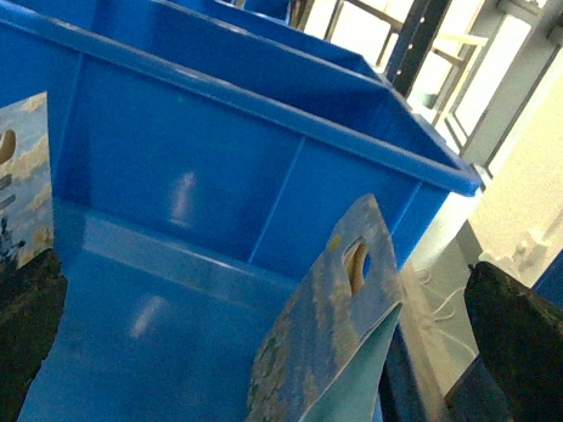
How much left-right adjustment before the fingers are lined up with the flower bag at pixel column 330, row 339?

right by 4.3 cm

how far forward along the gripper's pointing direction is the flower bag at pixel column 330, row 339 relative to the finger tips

9.0 cm

